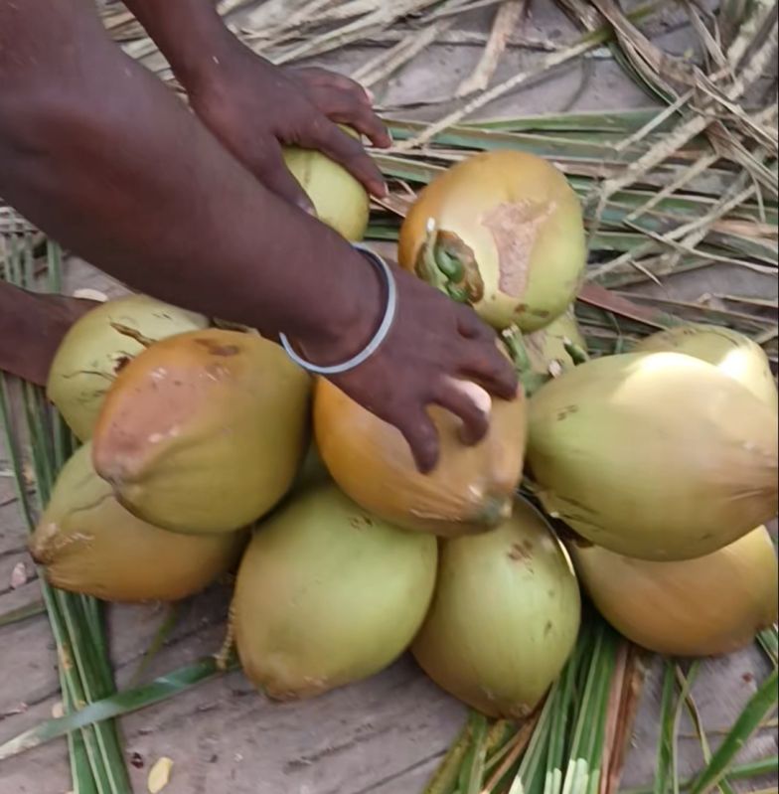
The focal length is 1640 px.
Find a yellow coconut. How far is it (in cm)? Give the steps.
Location: (653, 454)
Endpoints: (530, 428), (776, 480)
Span in pixels = √((776 − 530)² + (480 − 428)²) = 251 px
Real span ≈ 20.5 cm
Depth = focal length × real span / span in pixels = 1640 × 20.5 / 251 = 133.9 cm
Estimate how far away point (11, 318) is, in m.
1.565
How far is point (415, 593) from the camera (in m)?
1.372
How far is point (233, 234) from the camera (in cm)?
114.9
